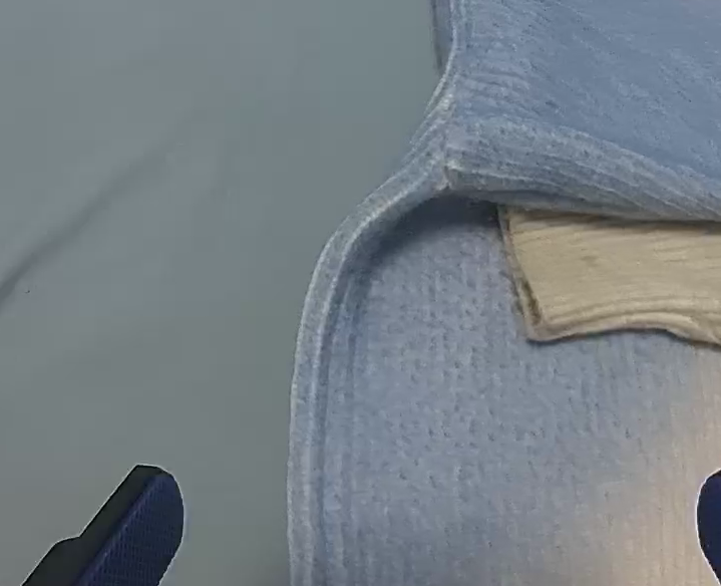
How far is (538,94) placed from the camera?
0.954ft

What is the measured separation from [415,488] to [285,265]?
0.117 metres

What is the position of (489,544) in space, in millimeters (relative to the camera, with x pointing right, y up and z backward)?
(50, -101, -231)

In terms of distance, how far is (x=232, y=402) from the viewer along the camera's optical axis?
0.265 m

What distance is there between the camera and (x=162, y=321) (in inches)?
11.05

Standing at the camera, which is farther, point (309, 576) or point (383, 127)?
point (383, 127)

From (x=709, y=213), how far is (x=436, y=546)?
0.677 ft

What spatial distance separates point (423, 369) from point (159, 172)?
0.562 feet

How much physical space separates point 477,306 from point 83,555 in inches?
8.33

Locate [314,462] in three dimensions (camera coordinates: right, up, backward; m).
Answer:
(-0.020, -0.069, -0.247)

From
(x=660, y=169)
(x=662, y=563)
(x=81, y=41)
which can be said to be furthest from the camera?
(x=81, y=41)

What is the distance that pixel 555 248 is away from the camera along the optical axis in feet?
0.889

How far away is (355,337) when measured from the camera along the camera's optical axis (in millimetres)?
268

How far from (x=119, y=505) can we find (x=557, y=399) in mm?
199

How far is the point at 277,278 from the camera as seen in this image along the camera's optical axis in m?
0.285

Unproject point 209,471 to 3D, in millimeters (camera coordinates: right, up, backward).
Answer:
(-66, -76, -254)

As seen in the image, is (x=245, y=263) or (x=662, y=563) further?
(x=245, y=263)

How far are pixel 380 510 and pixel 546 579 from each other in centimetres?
7.3

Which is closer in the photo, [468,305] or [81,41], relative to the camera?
[468,305]

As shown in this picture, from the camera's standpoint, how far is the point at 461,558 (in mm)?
230

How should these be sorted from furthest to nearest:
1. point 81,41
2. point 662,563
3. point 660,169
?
point 81,41
point 660,169
point 662,563

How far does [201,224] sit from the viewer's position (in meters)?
0.299

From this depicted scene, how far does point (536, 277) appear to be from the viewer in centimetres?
26.6
